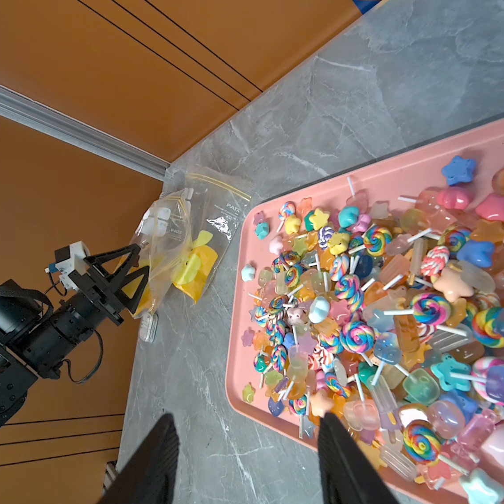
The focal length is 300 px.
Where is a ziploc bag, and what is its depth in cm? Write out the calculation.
Position in the image: (222, 192)
Opposite edges: (189, 295), (222, 174)
Apparent span = sqrt((222 - 189)**2 + (295 - 174)**2) = 125 px
True span ~ 20.2 cm
Depth = focal length * true span / apparent span = 300 * 20.2 / 125 = 48.5 cm
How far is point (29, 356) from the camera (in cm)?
39.6
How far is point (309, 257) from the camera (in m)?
0.336
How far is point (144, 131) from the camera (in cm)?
72.4
